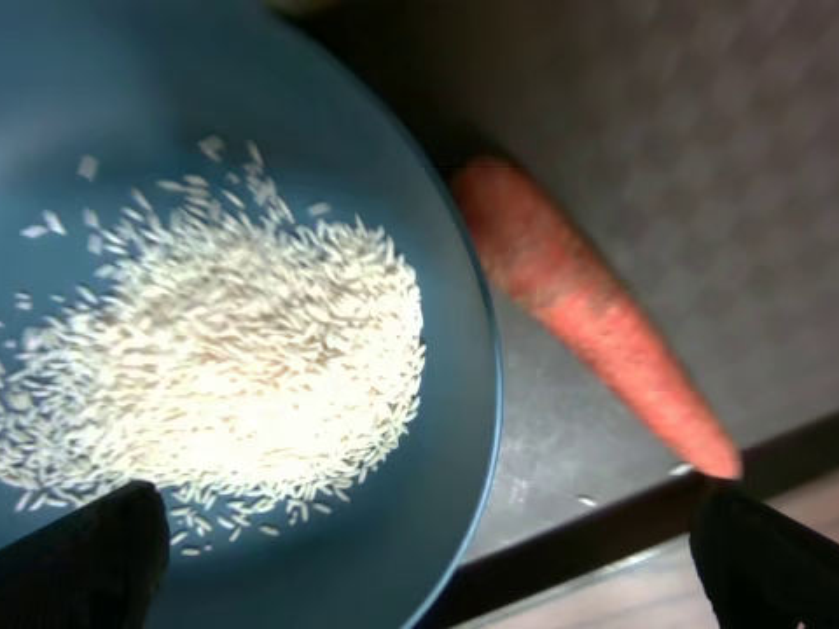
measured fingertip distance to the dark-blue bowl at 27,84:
15.3 cm
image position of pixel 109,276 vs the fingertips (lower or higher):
higher
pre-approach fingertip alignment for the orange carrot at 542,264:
right: 3.2 cm, then up: 1.5 cm
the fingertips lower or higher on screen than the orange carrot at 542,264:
lower
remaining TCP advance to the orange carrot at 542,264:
7.9 cm
